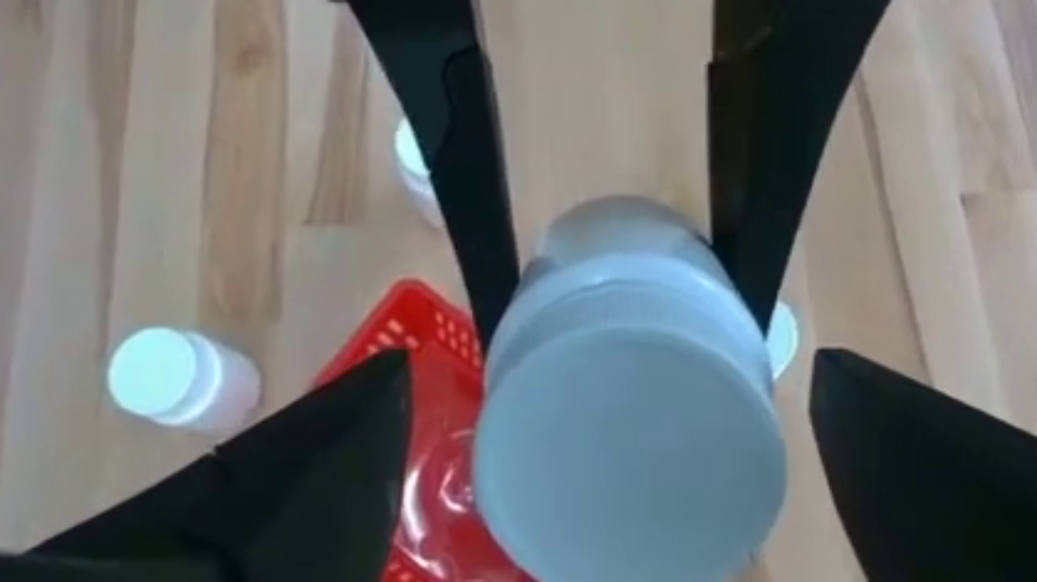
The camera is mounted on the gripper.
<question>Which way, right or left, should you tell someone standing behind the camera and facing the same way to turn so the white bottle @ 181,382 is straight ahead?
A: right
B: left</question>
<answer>B</answer>
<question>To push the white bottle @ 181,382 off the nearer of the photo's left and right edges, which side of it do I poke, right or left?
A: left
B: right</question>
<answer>B</answer>
